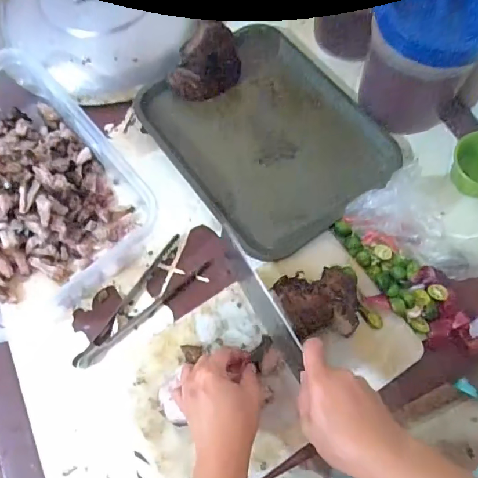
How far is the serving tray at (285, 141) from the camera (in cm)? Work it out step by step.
Edge pixels: (157, 82), (294, 253)
Physical size ≈ 31.5 cm
Size in pixels = √((294 - 157)² + (253 - 82)²) = 219 px
Focal length ≈ 430 px
Distance = focal length × physical size / size in pixels = 430 × 31.5 / 219 = 61.8 cm
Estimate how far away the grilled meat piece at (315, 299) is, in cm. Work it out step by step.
Edge pixels: (271, 289), (357, 289)
Physical size ≈ 10.1 cm
Size in pixels = 357 - 271 = 86 px
Distance = focal length × physical size / size in pixels = 430 × 10.1 / 86 = 50.5 cm
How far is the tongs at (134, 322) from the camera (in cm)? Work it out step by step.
Edge pixels: (72, 364), (211, 262)
Physical size ≈ 21.9 cm
Size in pixels = √((211 - 72)² + (364 - 262)²) = 172 px
Distance = focal length × physical size / size in pixels = 430 × 21.9 / 172 = 54.8 cm
